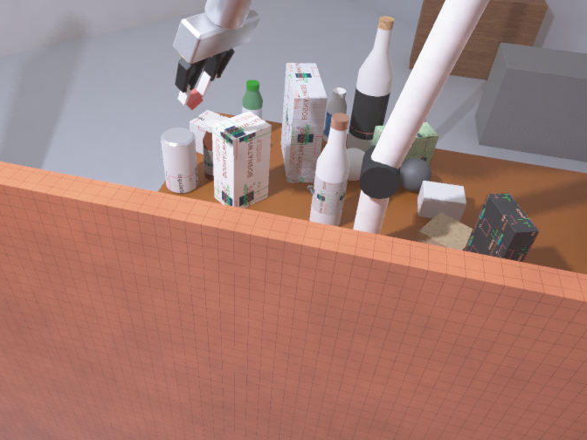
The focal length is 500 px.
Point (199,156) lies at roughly 113 centimetres from the camera.
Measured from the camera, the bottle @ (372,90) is 108 centimetres away.
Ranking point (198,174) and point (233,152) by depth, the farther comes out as point (198,174).
